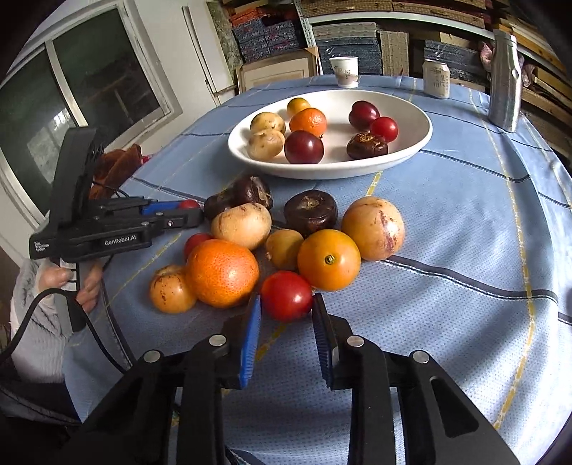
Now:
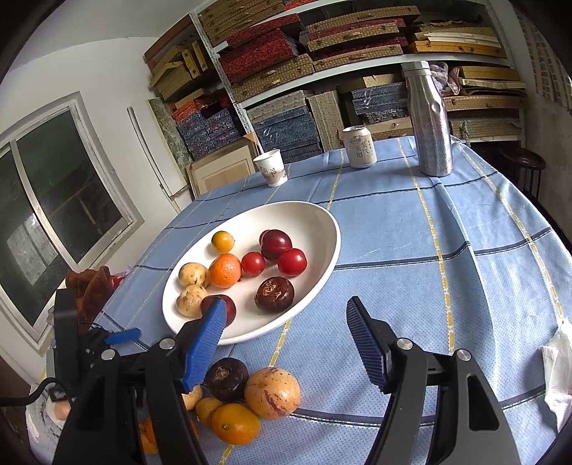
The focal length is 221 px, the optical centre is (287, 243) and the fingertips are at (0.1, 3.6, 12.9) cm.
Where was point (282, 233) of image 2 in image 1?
[373, 107]
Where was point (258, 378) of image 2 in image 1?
[369, 199]
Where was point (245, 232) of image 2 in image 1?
[324, 106]
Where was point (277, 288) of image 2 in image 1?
[376, 139]
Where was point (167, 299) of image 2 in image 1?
[234, 142]
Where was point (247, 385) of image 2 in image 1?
[353, 208]
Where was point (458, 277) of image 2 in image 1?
[521, 196]
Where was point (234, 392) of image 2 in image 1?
[321, 225]
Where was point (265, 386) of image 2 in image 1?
[380, 206]
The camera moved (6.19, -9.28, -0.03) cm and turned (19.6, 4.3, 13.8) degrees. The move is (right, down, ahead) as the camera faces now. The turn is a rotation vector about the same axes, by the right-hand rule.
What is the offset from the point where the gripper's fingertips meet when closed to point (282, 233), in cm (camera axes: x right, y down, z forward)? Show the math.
Same point in image 1: (373, 107)
Lens distortion: too large to triangulate
Estimated depth ≈ 27.5 cm
Right of the camera = (x − centre x) × depth / focal length = (282 − 287) × 27.5 / 221 = -0.6 cm
Down from the camera = (y − centre y) × depth / focal length = (233 − 243) × 27.5 / 221 = -1.2 cm
Offset = (right, down, depth) − fingertips = (-0.6, -1.2, 27.5) − (0.1, 3.6, 12.9) = (-0.7, -4.8, 14.6) cm
Between the fingers? no
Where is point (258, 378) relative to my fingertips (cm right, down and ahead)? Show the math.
Same point in image 1: (369, 199)
Lens distortion: too large to triangulate
Estimated depth ≈ 14.3 cm
Right of the camera ≈ -2.2 cm
Down from the camera ≈ 10.2 cm
Offset = (right, down, depth) − fingertips = (-2.2, 10.2, 14.3) − (0.1, 3.6, 12.9) = (-2.3, 6.6, 1.4) cm
Between the fingers? no
